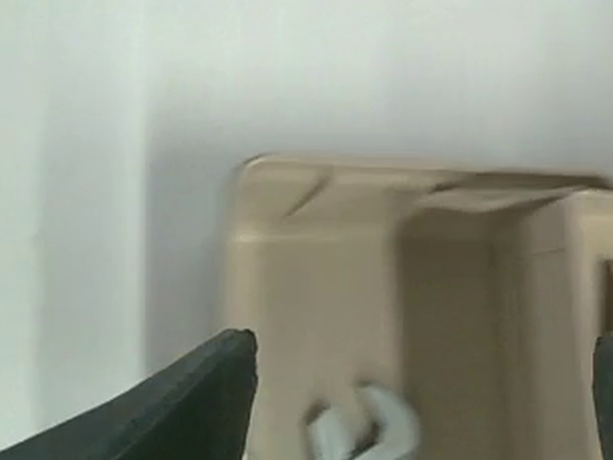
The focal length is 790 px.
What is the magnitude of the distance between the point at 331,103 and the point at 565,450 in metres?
0.247

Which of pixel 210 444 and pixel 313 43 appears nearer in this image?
pixel 210 444

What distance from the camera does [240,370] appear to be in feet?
0.475

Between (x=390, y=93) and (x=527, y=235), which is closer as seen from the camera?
(x=527, y=235)

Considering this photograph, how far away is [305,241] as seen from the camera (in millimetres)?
455

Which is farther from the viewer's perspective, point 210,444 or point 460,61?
point 460,61

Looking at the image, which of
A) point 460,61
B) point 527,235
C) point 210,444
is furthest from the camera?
point 460,61

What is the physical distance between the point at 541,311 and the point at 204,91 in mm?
226

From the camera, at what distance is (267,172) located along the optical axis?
35.9 centimetres

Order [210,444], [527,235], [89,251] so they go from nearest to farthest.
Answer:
[210,444], [527,235], [89,251]

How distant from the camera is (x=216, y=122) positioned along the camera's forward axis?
45.5cm

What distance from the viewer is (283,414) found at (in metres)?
0.436

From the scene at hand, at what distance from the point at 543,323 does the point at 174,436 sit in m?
0.269

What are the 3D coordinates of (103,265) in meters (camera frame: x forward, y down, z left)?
(0.427, 0.019, 0.103)

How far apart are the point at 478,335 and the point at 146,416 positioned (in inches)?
15.38

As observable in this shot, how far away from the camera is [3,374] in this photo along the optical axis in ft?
1.335

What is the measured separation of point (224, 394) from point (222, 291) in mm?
308

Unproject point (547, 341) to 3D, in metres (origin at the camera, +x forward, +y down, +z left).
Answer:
(0.342, 0.051, -0.109)

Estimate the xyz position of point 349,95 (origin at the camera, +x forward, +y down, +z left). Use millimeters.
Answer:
(480, -81, -27)

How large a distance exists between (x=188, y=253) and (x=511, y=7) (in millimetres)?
274

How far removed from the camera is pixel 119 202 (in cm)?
43.5

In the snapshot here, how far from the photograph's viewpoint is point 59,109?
435 mm

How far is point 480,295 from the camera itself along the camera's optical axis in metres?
0.477
